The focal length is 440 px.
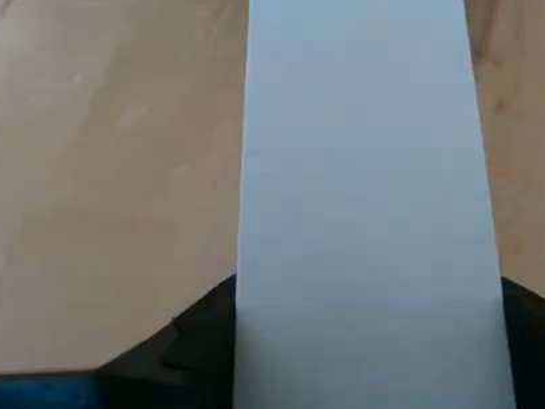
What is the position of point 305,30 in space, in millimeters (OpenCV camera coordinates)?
(8, -40, 101)

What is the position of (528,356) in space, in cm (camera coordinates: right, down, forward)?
(4.3, 2.5, 6.7)

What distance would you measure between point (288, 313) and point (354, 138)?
3.8cm

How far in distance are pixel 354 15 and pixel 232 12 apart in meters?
0.077

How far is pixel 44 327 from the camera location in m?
0.129

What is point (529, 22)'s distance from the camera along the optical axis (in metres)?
0.155

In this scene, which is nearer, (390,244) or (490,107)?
(390,244)

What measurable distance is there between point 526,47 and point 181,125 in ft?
0.419

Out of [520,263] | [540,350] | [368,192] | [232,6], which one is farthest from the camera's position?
[232,6]

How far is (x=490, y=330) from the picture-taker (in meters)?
0.076

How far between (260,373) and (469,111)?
0.226 feet

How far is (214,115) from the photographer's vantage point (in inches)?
5.93

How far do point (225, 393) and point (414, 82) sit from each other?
7.3 cm

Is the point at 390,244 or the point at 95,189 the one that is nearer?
the point at 390,244

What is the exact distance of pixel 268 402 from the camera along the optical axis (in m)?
0.076

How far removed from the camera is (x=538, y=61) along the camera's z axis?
0.149 metres

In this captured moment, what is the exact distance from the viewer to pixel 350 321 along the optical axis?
78 mm

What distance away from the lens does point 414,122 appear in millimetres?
90

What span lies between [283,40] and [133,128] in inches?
2.76

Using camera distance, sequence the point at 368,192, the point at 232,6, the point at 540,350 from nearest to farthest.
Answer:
1. the point at 540,350
2. the point at 368,192
3. the point at 232,6

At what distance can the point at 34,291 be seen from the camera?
133 millimetres

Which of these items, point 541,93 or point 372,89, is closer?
point 372,89

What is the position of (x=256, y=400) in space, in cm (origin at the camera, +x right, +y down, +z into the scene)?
(-0.3, 3.4, 7.6)
